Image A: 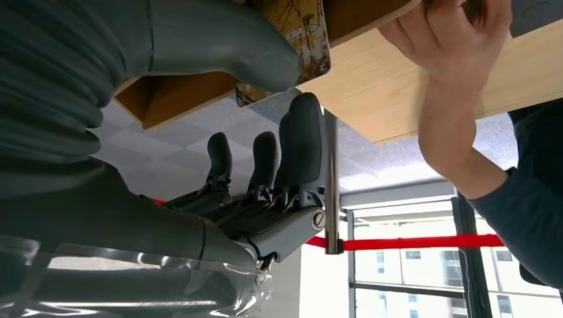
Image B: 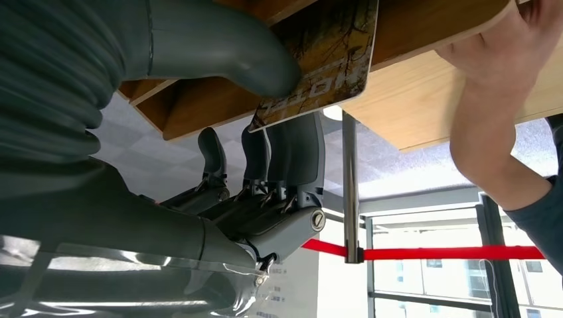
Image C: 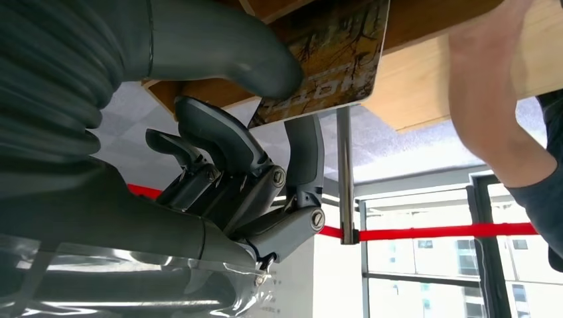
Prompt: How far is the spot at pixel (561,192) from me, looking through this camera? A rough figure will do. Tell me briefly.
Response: Somewhere near 0.42 metres.

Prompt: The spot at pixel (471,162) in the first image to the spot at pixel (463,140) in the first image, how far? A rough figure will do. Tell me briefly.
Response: Roughly 0.07 metres in a straight line.

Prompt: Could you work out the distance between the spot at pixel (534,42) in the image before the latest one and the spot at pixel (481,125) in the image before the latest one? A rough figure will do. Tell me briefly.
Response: Approximately 0.14 metres.

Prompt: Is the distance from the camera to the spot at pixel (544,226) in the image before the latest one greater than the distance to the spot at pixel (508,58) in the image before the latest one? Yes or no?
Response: yes

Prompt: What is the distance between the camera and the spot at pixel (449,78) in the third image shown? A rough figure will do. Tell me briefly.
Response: 0.39 metres, roughly.

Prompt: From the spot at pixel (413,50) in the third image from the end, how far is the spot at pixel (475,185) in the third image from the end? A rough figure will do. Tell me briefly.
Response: Estimated: 0.31 metres.

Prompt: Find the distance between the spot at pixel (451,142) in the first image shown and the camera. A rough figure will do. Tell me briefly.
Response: 0.41 metres or so.

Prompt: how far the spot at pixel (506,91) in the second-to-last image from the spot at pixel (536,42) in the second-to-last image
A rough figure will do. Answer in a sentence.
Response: They're about 0.06 metres apart.

